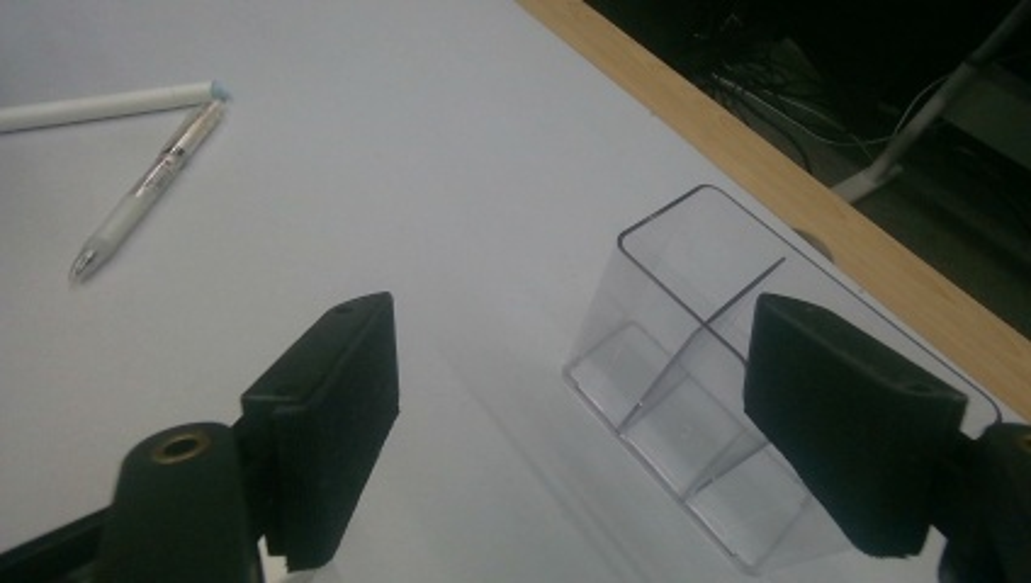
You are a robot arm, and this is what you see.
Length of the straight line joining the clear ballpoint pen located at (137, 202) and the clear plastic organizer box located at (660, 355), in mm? 288 mm
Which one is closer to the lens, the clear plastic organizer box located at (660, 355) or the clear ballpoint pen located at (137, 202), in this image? the clear plastic organizer box
